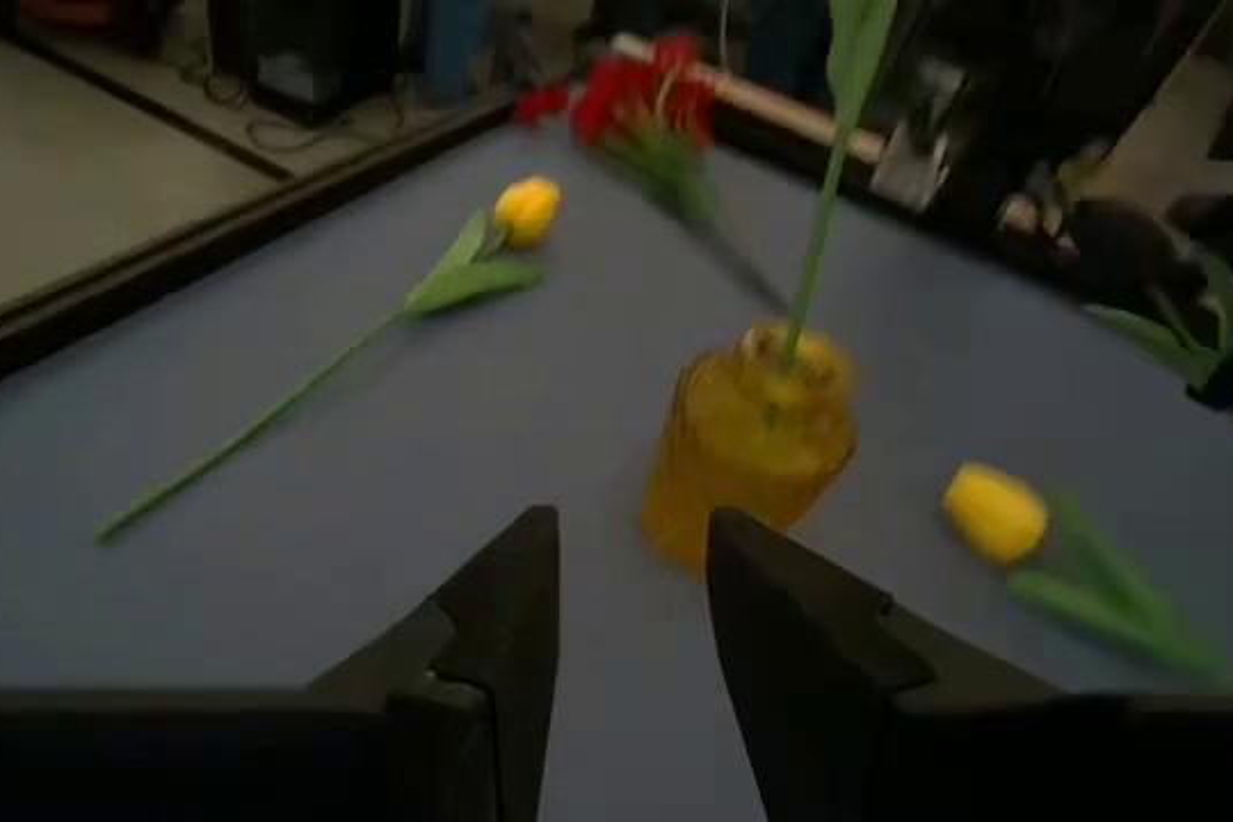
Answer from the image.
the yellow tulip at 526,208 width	3.4 centimetres.
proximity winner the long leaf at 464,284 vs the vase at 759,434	The vase.
